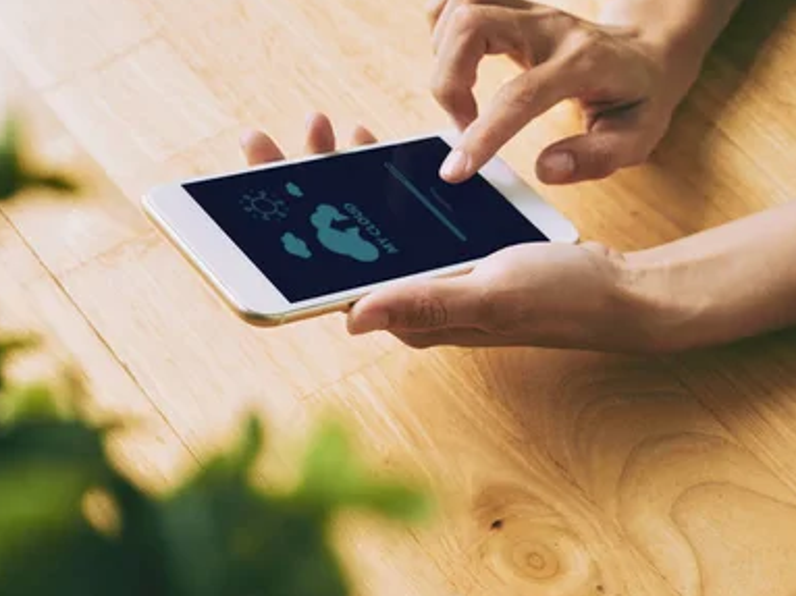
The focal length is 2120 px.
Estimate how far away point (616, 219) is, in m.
0.853
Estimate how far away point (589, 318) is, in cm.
79.0
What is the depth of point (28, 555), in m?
0.433
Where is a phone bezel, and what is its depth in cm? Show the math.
Position in the image: (262, 289)
Endpoints: (183, 252), (570, 223)
Apparent span = √((570 − 183)² + (252 − 223)²) = 388 px
Real span ≈ 14.2 cm
Depth = focal length × real span / apparent span = 2120 × 14.2 / 388 = 77.6 cm
